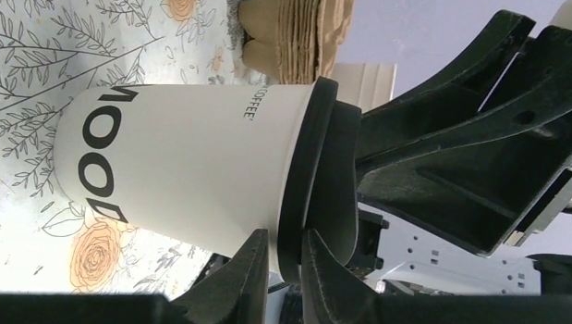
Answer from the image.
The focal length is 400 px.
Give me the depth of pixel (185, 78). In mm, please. I'd say 280 millimetres.
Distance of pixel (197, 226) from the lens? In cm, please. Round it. I'd say 16 centimetres.
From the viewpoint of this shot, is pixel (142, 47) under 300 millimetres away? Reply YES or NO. YES
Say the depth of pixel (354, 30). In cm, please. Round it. That's 68 centimetres.
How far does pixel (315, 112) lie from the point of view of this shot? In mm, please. I'd estimate 143 millimetres.
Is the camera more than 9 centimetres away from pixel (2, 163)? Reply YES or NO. YES
